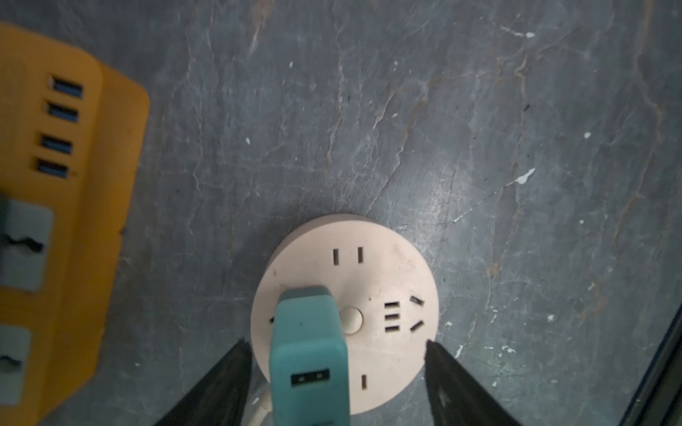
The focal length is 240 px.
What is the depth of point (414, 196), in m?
0.153
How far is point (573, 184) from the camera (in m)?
0.170
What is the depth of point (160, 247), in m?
0.133
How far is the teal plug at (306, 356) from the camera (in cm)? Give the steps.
Physical span ≈ 2.5 cm
Edge pixels: (269, 358), (347, 355)
Span in the image = √((347 − 269)² + (358 − 355)²) = 78 px
Distance = focal length × physical span ÷ span in the image = 240 × 2.5 ÷ 78 = 7.7 cm
